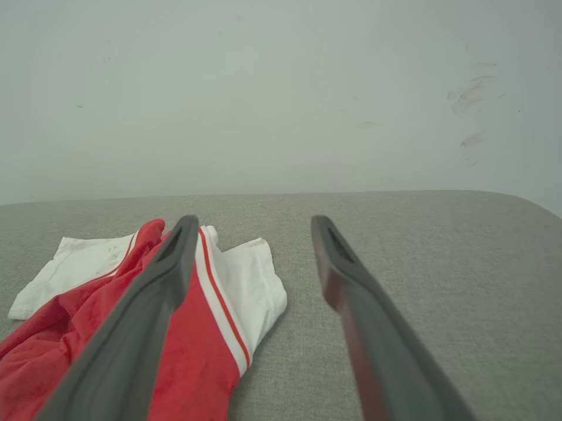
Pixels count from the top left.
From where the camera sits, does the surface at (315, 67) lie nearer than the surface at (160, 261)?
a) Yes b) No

b

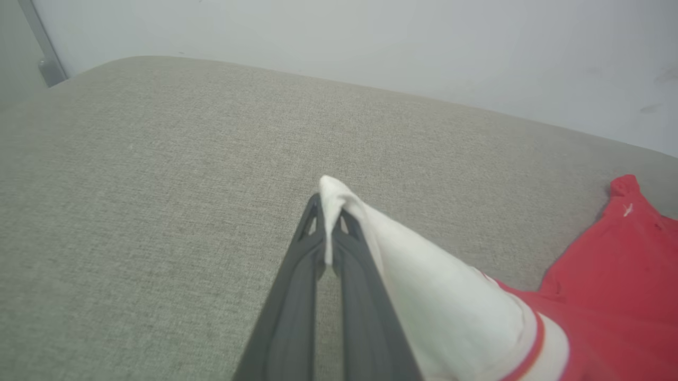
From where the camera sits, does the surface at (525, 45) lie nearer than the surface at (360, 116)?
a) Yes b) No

b

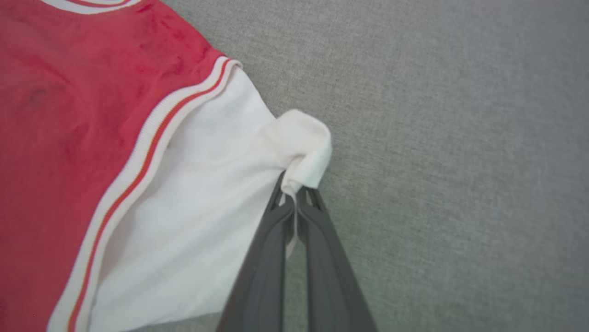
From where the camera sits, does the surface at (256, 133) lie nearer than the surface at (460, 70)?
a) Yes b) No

a

